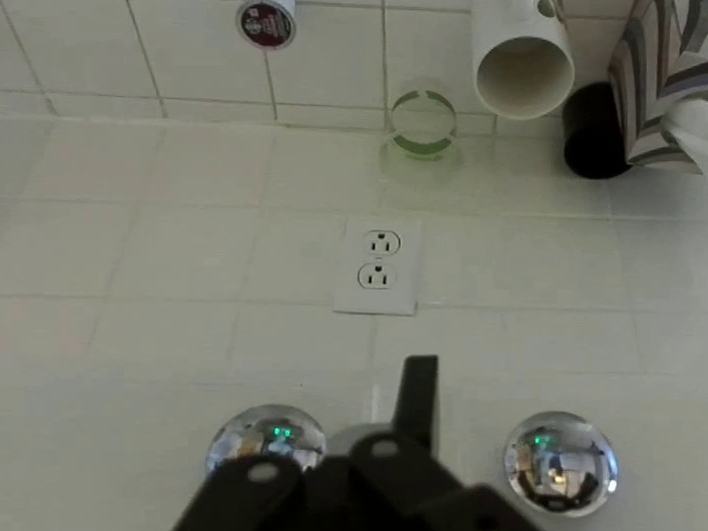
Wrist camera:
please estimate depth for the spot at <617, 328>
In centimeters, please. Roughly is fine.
The spot at <617, 328> appears at a camera distance of 59 cm.
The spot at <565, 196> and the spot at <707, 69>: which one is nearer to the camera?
In this photo, of the spot at <565, 196> and the spot at <707, 69>, the one closer to the camera is the spot at <707, 69>.
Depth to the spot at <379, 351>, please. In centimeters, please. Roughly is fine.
In camera coordinates, the spot at <379, 351> has a depth of 60 cm.
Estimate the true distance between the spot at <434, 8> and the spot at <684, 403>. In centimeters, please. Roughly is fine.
The distance of the spot at <434, 8> from the spot at <684, 403> is about 52 cm.
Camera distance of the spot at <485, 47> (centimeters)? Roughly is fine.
The spot at <485, 47> sits 57 cm from the camera.
